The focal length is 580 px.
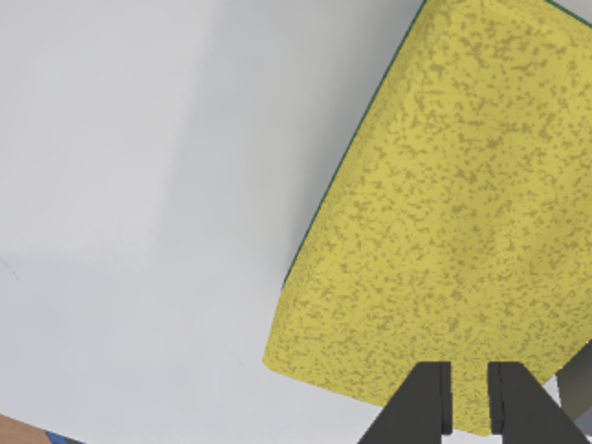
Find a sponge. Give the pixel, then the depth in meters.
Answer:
[495,199], 0.106 meters

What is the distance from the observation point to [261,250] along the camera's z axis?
171 millimetres

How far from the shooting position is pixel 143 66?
14.2 centimetres

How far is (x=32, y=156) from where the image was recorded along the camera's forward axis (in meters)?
0.167

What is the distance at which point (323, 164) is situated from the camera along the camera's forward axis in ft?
0.489

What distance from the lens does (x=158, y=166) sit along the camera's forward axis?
160mm
